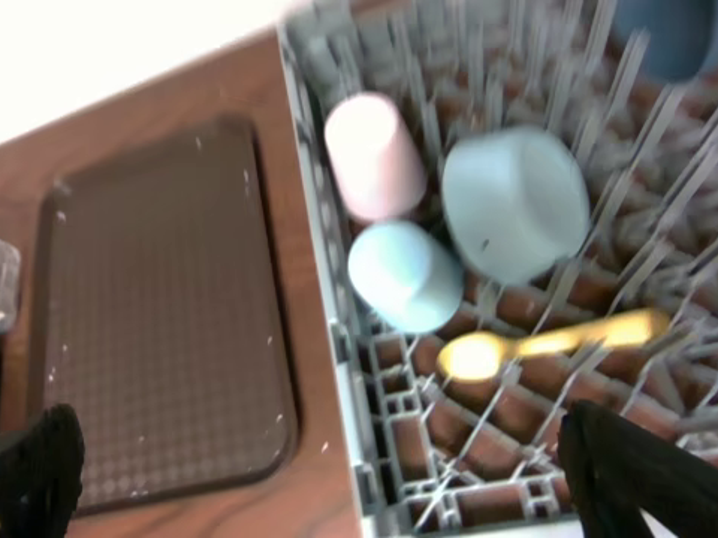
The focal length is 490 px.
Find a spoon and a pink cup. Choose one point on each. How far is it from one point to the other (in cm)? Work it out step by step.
Spoon: at (473, 357), depth ≈ 36.4 cm
Pink cup: at (373, 156), depth ≈ 35.1 cm
Gap across the image ≈ 16.7 cm
Depth gap = 36.4 - 35.1 = 1.3 cm
Distance = √(gap across the image² + depth gap²) = √(16.7² + 1.3²) = 16.8 cm
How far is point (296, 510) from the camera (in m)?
0.40
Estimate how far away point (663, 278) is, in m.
0.36
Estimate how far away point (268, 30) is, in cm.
61.1
